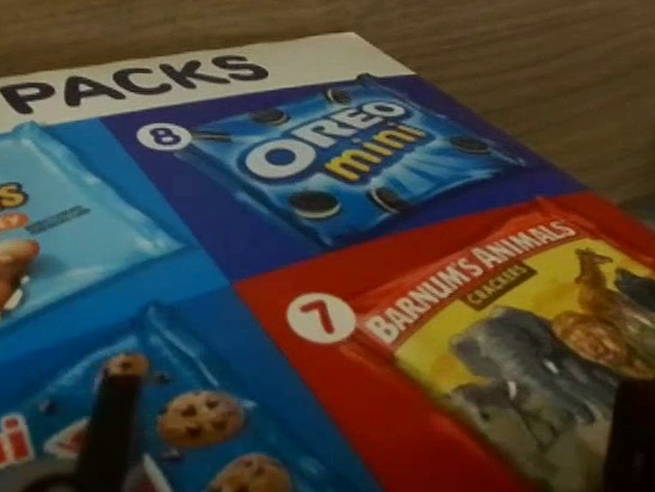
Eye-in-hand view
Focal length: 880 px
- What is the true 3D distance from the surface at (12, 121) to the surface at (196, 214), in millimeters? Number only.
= 71
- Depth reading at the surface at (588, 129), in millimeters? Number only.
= 445
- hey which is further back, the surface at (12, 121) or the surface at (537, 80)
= surface at (537, 80)
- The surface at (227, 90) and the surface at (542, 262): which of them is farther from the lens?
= surface at (227, 90)
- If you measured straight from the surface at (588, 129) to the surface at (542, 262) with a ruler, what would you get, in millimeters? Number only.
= 245
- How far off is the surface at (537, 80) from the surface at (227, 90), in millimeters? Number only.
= 176
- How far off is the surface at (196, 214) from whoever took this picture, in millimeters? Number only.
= 219
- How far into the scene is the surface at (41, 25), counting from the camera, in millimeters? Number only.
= 272
